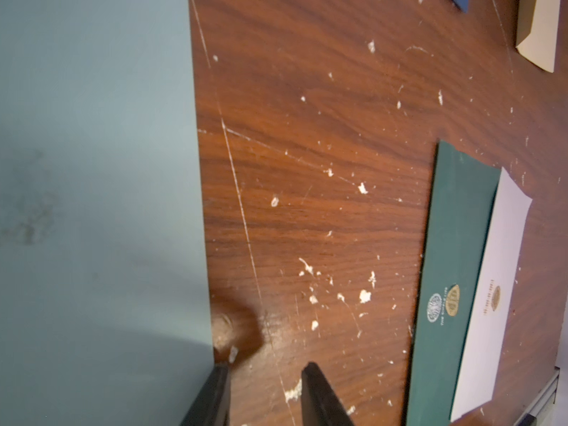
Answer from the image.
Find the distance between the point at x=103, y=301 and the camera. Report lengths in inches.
2.5 in or so.

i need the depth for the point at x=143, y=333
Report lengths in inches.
The depth is 2.7 in.

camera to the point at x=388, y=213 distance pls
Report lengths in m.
Roughly 0.146 m from the viewpoint.

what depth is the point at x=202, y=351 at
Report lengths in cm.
The camera is 8.1 cm from the point at x=202, y=351.

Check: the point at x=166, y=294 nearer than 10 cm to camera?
yes

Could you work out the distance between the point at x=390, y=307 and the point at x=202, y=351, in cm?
It comes to 12.0 cm.

